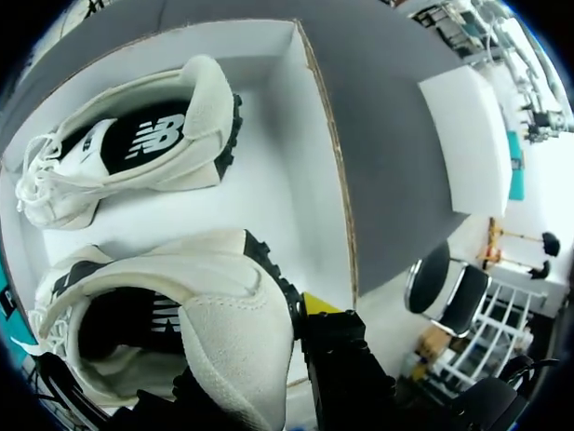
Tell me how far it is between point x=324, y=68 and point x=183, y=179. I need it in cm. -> roughly 23.1cm
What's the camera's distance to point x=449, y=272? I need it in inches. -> Maybe 28.4in.
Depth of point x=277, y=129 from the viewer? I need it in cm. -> The depth is 19.5cm.
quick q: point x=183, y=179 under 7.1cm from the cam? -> No
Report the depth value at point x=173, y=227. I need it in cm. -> The camera is 17.5cm from point x=173, y=227.
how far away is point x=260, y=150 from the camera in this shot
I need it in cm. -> 19.5cm, roughly.
